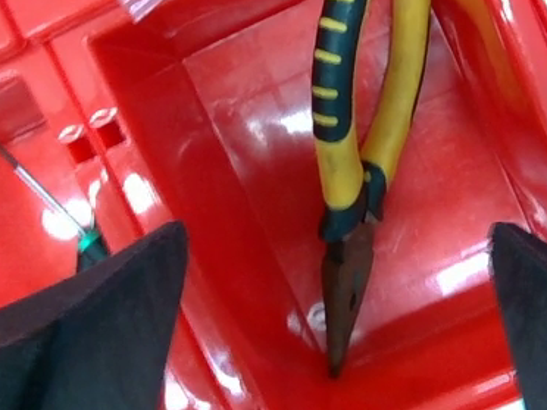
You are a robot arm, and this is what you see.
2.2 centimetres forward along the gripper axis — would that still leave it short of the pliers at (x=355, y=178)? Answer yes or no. Yes
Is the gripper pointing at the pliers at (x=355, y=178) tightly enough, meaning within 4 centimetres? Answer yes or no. Yes
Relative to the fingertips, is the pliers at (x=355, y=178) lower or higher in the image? Higher
